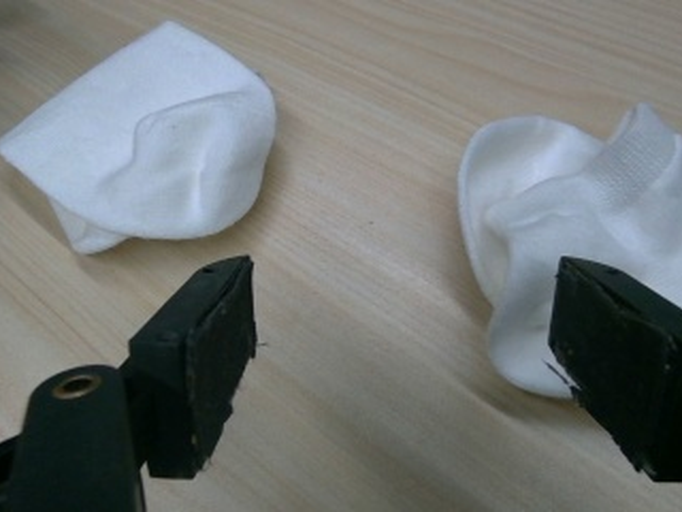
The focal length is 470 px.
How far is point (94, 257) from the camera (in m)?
0.154
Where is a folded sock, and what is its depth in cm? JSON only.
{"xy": [150, 137], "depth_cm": 14.4}
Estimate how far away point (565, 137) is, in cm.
15.6
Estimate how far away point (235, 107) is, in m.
0.151
